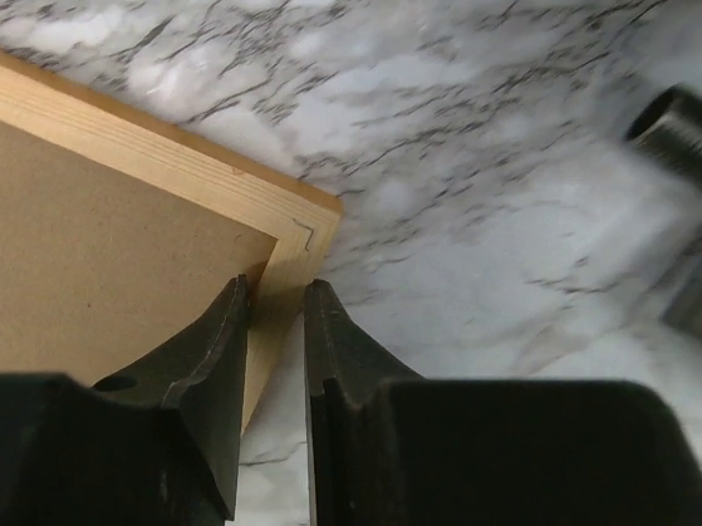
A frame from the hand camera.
Input: How far to go forward till I'm level with the grey metal cylinder located at <667, 131>?
Output: About 21 mm
Input: Lateral shift needed to align the end effector with the grey metal cylinder located at <667, 131>?
Output: 102 mm right
Input: Does the hand's line of travel pass the brown backing board located at <44, 181> at a distance of 30 mm or less? Answer yes or no.
Output: No
Input: What's the camera's distance to the brown backing board located at <44, 181>?
Output: About 150 mm
